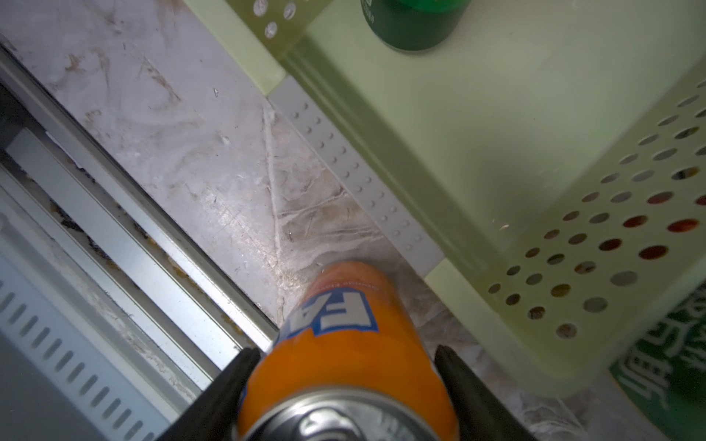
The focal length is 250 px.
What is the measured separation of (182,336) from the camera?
0.174 metres

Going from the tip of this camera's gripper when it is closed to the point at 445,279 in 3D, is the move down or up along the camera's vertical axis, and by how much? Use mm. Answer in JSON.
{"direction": "up", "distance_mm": 31}

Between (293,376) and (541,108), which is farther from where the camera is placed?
(541,108)

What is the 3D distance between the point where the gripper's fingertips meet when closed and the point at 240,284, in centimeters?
10.7

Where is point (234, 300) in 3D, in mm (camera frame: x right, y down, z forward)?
(-79, 52, 172)

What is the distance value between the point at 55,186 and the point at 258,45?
19.7 cm

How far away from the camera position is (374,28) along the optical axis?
154 millimetres

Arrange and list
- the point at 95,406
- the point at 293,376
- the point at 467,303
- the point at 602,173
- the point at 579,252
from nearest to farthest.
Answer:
the point at 293,376, the point at 467,303, the point at 579,252, the point at 602,173, the point at 95,406

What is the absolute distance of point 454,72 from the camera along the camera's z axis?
163mm

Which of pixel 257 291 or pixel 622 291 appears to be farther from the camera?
pixel 257 291

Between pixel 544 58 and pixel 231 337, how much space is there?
275 mm

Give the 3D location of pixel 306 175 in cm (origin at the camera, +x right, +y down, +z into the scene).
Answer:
(-2.8, -2.8, 16.9)

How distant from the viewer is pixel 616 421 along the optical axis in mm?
171

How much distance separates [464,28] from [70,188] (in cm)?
28.6

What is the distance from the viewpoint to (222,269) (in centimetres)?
17.1

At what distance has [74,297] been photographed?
0.172m

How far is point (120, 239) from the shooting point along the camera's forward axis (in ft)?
0.565

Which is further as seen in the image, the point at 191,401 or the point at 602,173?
the point at 191,401

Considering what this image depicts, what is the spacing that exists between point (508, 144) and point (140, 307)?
274mm

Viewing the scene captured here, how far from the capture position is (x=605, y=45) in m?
0.162

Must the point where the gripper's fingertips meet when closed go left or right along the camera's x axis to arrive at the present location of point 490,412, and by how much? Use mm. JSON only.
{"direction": "right", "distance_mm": 36}

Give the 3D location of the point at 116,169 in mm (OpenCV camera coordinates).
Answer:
(-161, -32, 172)

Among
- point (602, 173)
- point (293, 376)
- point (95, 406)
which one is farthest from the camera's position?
point (95, 406)

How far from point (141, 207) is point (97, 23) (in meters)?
0.120

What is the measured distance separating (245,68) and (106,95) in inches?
6.28

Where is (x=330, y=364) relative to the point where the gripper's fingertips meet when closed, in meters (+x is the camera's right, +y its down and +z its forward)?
(-0.005, -0.016, -0.032)

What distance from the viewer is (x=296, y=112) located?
0.084 m
